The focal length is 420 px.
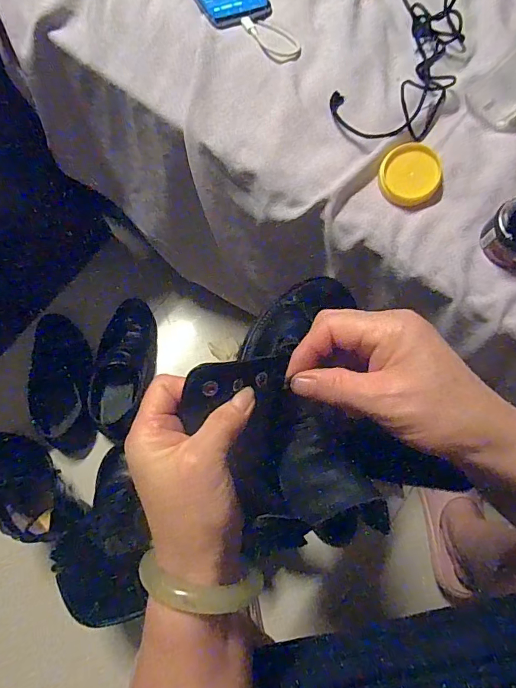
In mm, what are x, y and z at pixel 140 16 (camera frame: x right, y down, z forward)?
(-125, -349, 446)

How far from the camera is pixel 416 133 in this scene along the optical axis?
41.7 centimetres

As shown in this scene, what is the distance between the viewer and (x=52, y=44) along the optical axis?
48.4 centimetres

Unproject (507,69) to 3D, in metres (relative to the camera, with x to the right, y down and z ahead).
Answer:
(0.235, -0.259, 0.401)

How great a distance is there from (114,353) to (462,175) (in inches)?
26.23

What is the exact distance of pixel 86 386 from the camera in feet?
2.65

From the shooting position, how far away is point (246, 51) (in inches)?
17.04

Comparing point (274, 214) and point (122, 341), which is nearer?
point (274, 214)

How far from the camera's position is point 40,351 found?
2.556ft

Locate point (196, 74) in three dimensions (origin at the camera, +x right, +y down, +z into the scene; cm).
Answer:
(-6.5, -28.2, 43.9)

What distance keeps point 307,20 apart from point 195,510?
0.50 metres

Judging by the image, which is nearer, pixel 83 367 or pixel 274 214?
pixel 274 214

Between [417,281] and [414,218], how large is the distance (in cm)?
5.8

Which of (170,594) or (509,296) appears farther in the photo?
(509,296)

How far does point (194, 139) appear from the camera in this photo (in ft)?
1.48

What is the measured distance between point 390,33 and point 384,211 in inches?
8.19

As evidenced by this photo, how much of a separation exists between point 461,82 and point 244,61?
21.9 centimetres

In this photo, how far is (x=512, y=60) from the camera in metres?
0.40

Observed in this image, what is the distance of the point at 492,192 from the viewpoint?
397 mm

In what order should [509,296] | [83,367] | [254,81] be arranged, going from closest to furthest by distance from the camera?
1. [509,296]
2. [254,81]
3. [83,367]

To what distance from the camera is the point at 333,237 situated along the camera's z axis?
429mm

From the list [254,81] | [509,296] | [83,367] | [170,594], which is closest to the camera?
[170,594]

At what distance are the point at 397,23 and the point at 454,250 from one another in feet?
0.88
